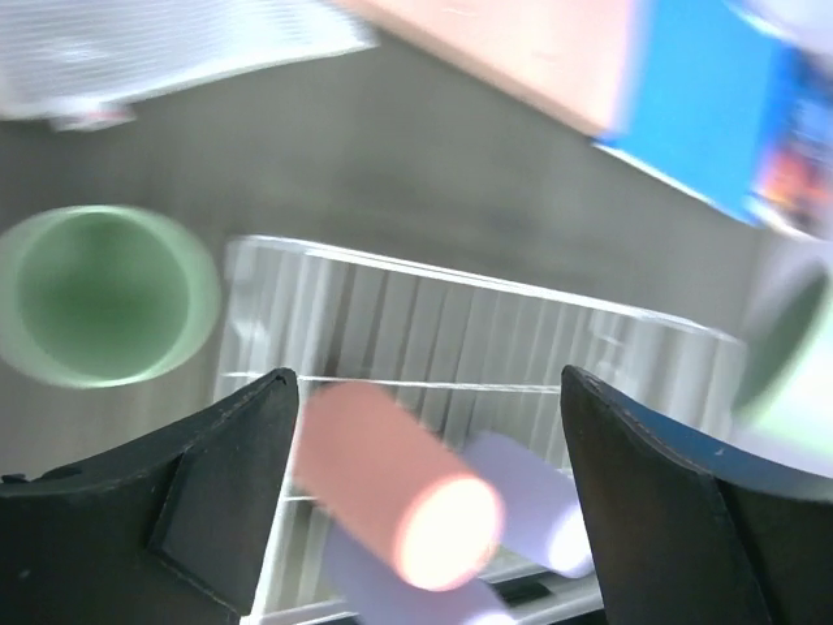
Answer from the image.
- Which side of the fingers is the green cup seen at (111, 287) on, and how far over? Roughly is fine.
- Left: 19 centimeters.
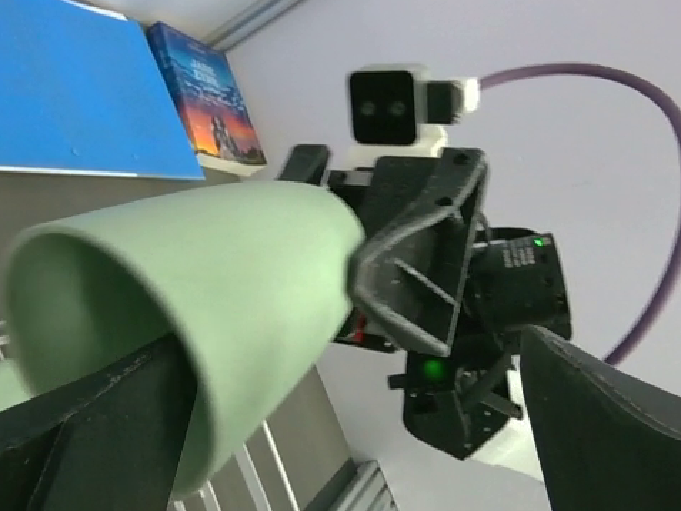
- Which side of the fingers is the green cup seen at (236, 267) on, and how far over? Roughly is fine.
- Left: 3 centimeters.
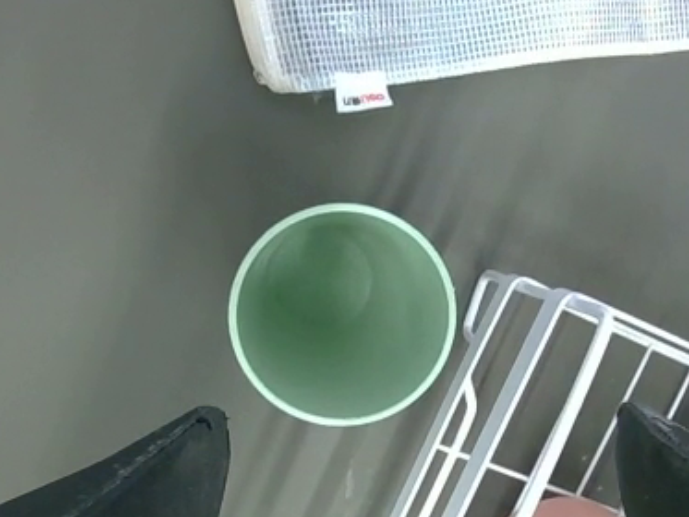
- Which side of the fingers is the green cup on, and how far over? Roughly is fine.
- Left: 4 centimeters.
